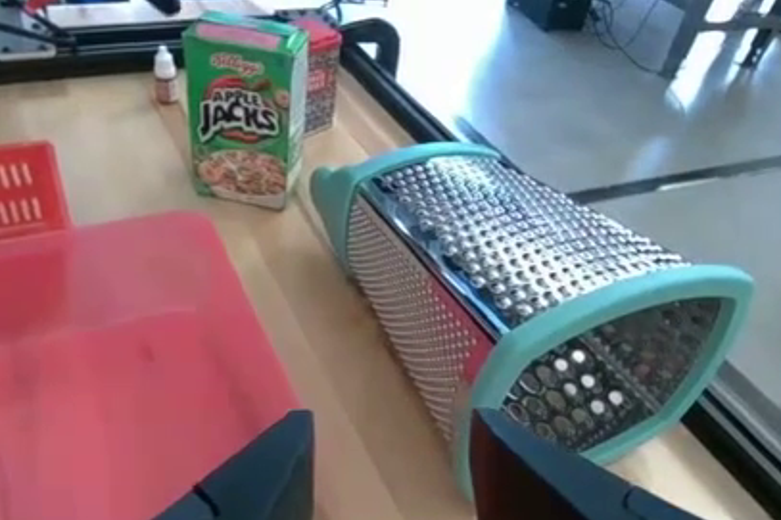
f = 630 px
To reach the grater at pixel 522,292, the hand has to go right.
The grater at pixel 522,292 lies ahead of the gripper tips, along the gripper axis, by 156mm.
